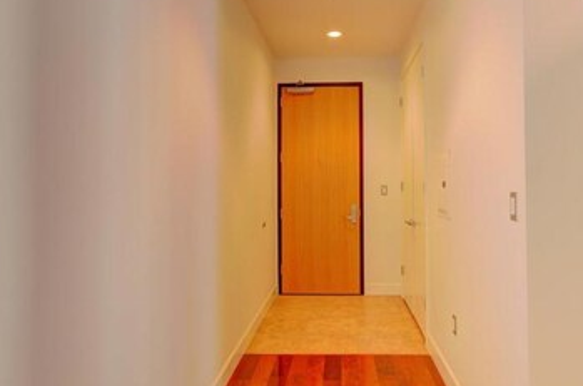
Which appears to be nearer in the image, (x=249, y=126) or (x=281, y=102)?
(x=249, y=126)

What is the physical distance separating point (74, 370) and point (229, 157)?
202 cm

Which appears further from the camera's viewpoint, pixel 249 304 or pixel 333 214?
pixel 333 214

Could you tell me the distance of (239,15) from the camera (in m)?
3.59

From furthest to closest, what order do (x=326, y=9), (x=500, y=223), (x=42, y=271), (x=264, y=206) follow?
(x=264, y=206), (x=326, y=9), (x=500, y=223), (x=42, y=271)

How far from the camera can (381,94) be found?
5.38m

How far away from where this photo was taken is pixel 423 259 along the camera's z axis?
400cm

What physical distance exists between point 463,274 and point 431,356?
107 cm

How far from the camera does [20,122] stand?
117 centimetres

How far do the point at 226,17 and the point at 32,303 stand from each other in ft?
7.78

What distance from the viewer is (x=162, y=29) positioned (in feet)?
6.71

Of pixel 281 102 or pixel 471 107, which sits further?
pixel 281 102

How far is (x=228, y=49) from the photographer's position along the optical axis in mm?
3249

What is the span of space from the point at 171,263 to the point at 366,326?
2503mm

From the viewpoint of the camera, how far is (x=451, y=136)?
9.40 ft

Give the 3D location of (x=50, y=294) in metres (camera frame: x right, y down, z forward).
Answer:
(-0.58, 0.24, 1.30)

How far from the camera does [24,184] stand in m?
1.18

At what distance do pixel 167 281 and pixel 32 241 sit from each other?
0.94 metres

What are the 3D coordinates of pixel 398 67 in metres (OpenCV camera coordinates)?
(1.14, -1.33, 5.30)

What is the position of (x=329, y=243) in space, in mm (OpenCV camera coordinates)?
(421, 524, 5483)

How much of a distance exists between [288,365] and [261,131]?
205 cm

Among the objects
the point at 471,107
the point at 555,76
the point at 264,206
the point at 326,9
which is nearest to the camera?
the point at 555,76

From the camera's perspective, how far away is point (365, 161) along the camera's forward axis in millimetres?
5440
